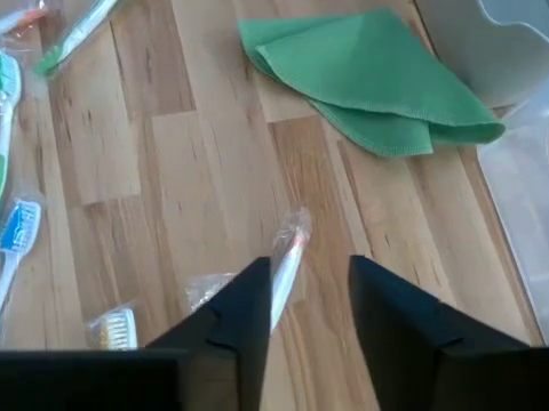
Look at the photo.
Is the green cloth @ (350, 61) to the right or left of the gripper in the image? Right.
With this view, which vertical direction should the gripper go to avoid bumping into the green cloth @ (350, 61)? Down.
